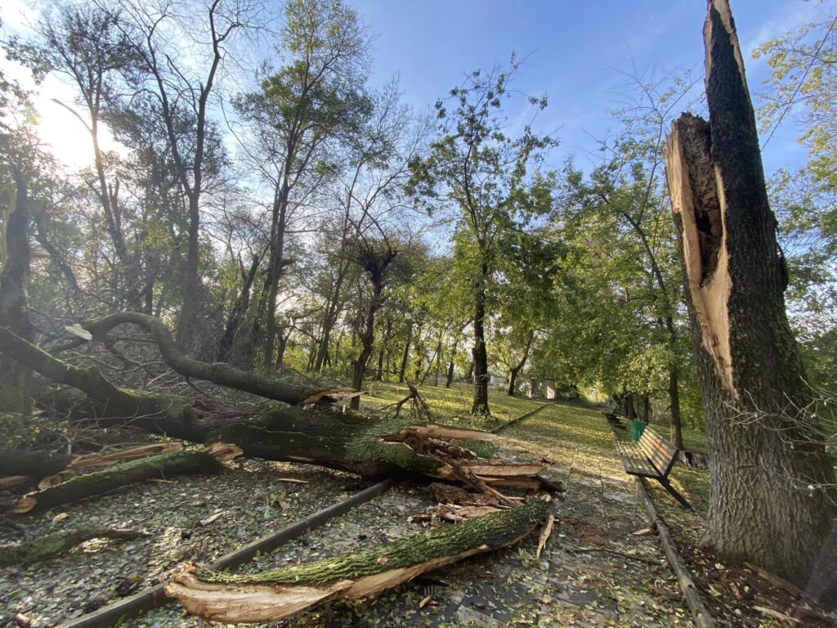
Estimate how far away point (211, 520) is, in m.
3.32
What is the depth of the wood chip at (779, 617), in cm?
241.6
